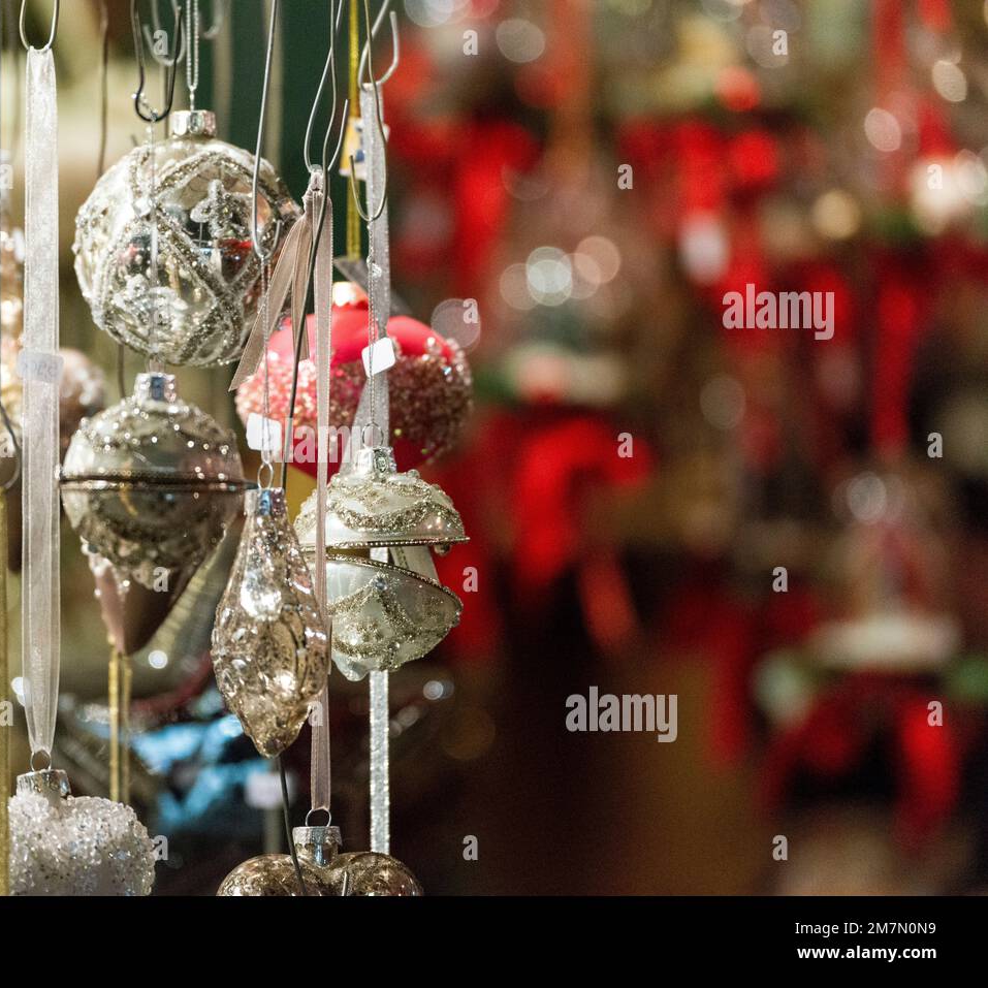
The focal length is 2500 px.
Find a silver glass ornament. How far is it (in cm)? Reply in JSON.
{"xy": [271, 630], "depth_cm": 74.6}
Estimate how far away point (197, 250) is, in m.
0.773
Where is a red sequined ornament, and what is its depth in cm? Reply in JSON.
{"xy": [409, 381], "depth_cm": 86.8}
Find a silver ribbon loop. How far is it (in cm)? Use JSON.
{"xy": [39, 408], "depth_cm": 76.7}
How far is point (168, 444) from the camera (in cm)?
74.5
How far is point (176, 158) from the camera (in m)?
0.782
